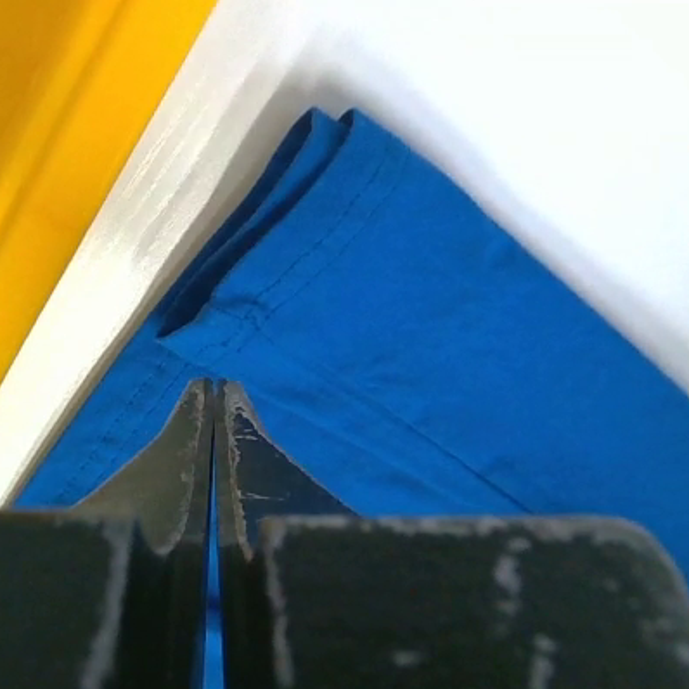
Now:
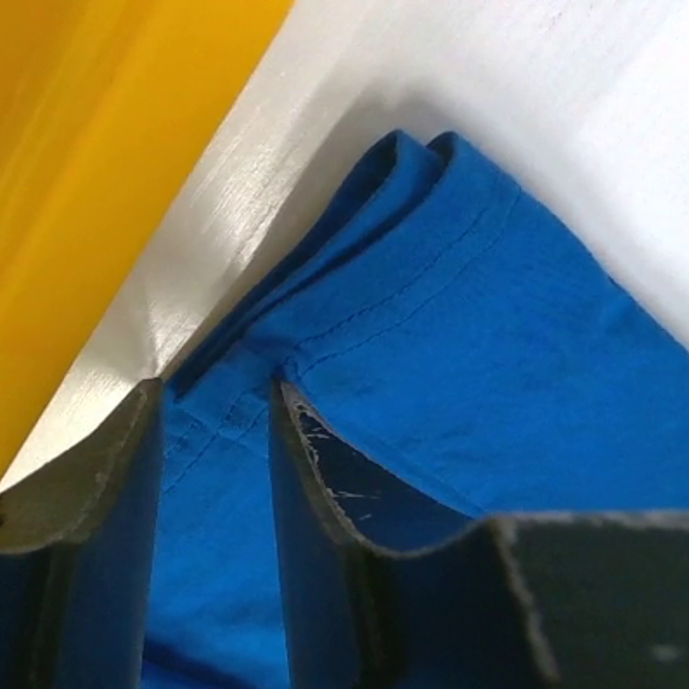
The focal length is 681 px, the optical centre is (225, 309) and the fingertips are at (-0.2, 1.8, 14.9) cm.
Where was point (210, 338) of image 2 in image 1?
[182, 277]
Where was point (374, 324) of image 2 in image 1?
[312, 267]
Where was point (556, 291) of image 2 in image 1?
[448, 231]
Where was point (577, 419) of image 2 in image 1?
[480, 344]
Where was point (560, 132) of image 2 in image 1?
[440, 103]
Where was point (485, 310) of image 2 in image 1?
[394, 249]
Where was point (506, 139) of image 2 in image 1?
[400, 112]
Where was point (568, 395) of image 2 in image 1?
[469, 322]
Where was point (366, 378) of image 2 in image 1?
[311, 316]
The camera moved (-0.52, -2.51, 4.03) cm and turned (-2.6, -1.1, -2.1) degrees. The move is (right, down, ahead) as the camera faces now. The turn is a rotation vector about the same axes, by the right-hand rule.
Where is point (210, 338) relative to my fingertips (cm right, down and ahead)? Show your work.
Match in image 1: (182, 277)
Lens distortion: small
Without the rotation = (182, 277) rotated by (2.6, 1.1, 2.1) degrees = (197, 245)
Disparity in y = 245 - 338 = -93 px
Pixels from centre = 245 - 309 = -64 px
Depth = (focal length × move down - pixels from centre × move ahead) / disparity = (681 × (-2.51) - (-64) × 4.03) / (-93) = (-1709.31 - (-257.92)) / (-93) = -1451.39 / (-93) = 15.6 cm
Right of the camera = (x - centre x) × depth / focal length = (210 - 225) × 15.6 / 681 = -0.3 cm
Down from the camera = (y - centre y) × depth / focal length = (338 - 309) × 15.6 / 681 = 0.7 cm
From the fingertips = (right, down, depth) - fingertips = (-0.3, 0.7, 15.6) - (-0.2, 1.8, 14.9) = (-0.1, -1.1, 0.7) cm
Between the fingers? maybe
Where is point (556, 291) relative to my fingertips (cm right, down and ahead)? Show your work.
Match in image 1: (448, 231)
Lens distortion: small
Without the rotation = (448, 231) rotated by (2.6, 1.1, 2.1) degrees = (467, 207)
Disparity in x = 467 - 556 = -89 px
Pixels from centre = 467 - 225 = 242 px
Depth = (focal length × move right - pixels from centre × move ahead) / disparity = (681 × (-0.52) - 242 × 4.03) / (-89) = (-354.12 - 975.26) / (-89) = -1329.38 / (-89) = 14.9 cm
Right of the camera = (x - centre x) × depth / focal length = (556 - 225) × 14.9 / 681 = 7.2 cm
Down from the camera = (y - centre y) × depth / focal length = (291 - 309) × 14.9 / 681 = -0.4 cm
From the fingertips = (right, down, depth) - fingertips = (7.2, -0.4, 14.9) - (-0.2, 1.8, 14.9) = (7.4, -2.2, 0.0) cm
Between the fingers? no
